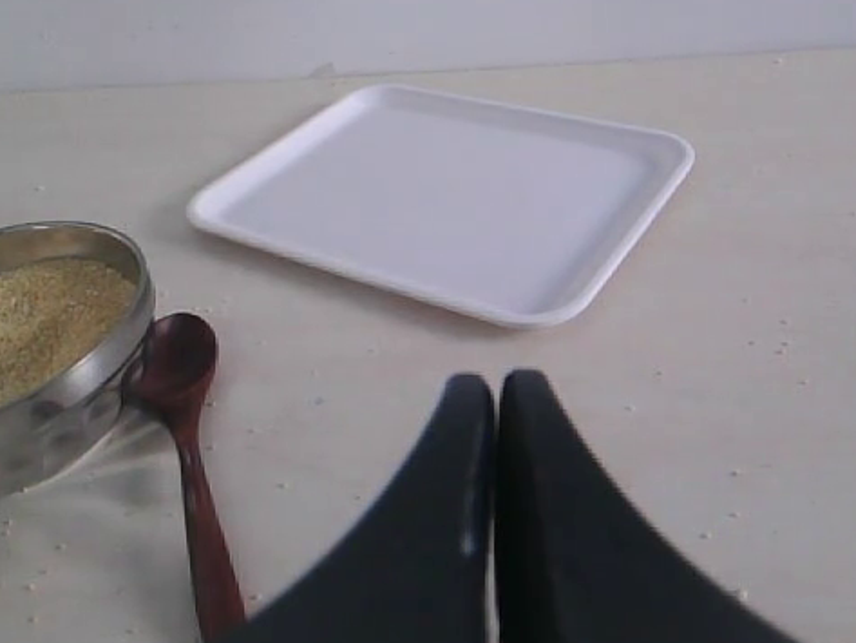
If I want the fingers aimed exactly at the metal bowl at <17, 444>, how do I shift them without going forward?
Left 17.5cm, down 12.8cm

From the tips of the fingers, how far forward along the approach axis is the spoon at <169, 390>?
23.7cm

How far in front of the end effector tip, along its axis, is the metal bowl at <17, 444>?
17.8cm

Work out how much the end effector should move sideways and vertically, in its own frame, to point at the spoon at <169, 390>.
Left 14.1cm, down 14.3cm

